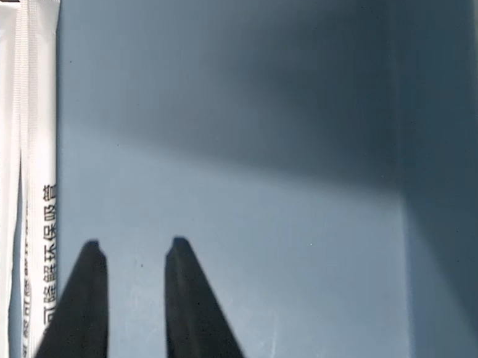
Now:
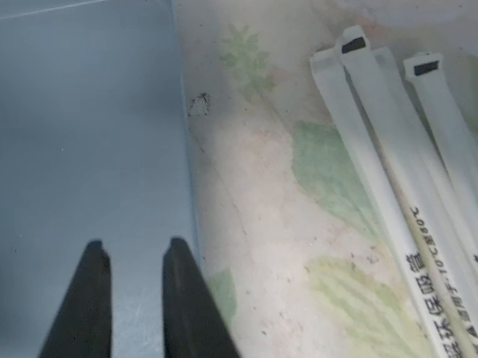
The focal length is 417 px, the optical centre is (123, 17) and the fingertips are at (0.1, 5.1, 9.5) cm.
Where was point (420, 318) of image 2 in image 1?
out of view
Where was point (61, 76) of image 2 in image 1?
[213, 47]
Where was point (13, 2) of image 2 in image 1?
out of view
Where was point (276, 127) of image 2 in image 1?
out of view
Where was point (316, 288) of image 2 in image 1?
out of view
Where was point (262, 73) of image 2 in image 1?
out of view
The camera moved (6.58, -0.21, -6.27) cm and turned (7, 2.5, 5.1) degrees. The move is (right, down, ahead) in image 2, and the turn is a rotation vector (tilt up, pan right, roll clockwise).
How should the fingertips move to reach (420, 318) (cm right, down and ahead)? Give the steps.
Match in image 1: out of view, so can't triangulate
Depth by eye ≈ 17.0 cm
Right of the camera ≈ 12.2 cm
Down from the camera ≈ 11.5 cm
Offset = (right, down, depth) − fingertips = (12.2, 11.5, 17.0) − (0.1, 5.1, 9.5) = (12.1, 6.4, 7.5) cm
Is that point where the fingertips would close? no
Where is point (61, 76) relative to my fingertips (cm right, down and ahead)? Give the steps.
Match in image 1: (213, 47)
Lens distortion: small
Corrected for the turn = (213, 47) rotated by (-7, -2.5, -5.1) degrees = (200, 91)
Parallax in x = 200 − 61 = 139 px
Pixels from centre = 200 − 123 = 77 px
Depth = (focal length × move right − pixels from centre × move ahead) ÷ parallax = (417 × 6.58 − 77 × (-6.27)) ÷ 139 = (2743.86 − (-482.79)) ÷ 139 = 3226.65 ÷ 139 = 23.2 cm
Right of the camera ≈ -3.5 cm
Down from the camera ≈ 3.1 cm
Offset = (right, down, depth) − fingertips = (-3.5, 3.1, 23.2) − (0.1, 5.1, 9.5) = (-3.6, -2.0, 13.7) cm
Is that point where the fingertips would close? no
